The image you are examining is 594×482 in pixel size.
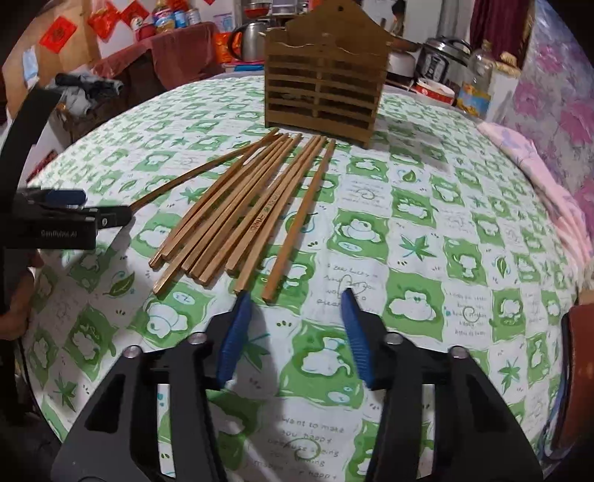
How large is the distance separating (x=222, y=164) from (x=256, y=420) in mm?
216

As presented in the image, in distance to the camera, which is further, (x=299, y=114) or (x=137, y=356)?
(x=299, y=114)

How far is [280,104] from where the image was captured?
25.1 centimetres

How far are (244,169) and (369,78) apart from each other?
16.8 centimetres

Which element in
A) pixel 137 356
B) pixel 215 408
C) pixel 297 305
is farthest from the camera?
pixel 297 305

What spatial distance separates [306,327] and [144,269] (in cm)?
11.5

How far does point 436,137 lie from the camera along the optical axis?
0.307 metres

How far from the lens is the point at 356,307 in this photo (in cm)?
9.9

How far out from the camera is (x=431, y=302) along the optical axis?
126 millimetres

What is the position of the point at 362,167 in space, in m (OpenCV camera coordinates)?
(0.067, -0.073, 0.220)

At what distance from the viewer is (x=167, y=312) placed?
114mm

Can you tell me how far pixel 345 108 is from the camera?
23.2cm

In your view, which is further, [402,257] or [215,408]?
[402,257]

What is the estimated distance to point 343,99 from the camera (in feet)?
0.729

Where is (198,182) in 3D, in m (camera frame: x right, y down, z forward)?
(-0.092, -0.052, 0.194)

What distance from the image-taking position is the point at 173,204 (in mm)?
174

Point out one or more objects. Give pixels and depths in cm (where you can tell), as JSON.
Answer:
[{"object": "slatted wooden holder", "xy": [327, 92], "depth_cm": 22.5}, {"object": "pink cloth", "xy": [538, 174]}]

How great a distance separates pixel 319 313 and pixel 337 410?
0.181 ft
